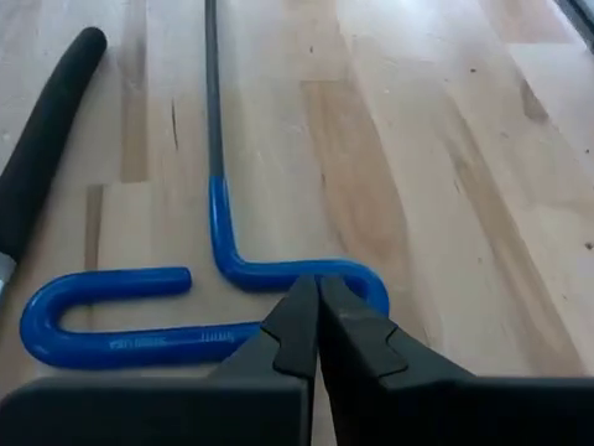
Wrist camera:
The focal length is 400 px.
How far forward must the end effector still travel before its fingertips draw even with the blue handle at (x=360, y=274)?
1.8 centimeters
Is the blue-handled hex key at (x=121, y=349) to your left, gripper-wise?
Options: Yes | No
Yes
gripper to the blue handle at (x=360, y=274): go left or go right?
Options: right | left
right
